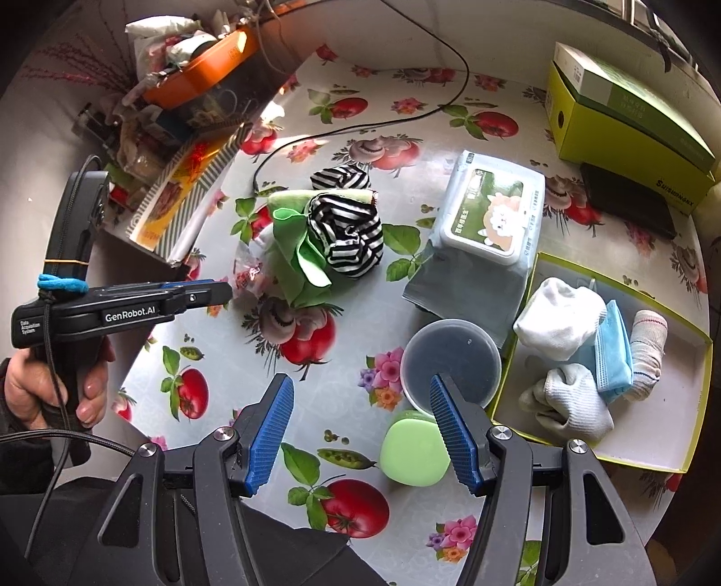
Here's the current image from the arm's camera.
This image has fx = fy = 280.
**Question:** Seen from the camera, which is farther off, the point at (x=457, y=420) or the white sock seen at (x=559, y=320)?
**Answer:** the white sock seen at (x=559, y=320)

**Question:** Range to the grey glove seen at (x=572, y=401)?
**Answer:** 14.1 cm

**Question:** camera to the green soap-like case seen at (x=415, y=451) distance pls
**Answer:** 16.5 cm

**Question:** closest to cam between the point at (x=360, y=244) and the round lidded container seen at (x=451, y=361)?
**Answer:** the round lidded container seen at (x=451, y=361)

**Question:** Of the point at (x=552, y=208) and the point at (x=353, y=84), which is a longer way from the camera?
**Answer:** the point at (x=353, y=84)

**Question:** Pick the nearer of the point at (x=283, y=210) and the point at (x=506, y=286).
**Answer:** the point at (x=506, y=286)

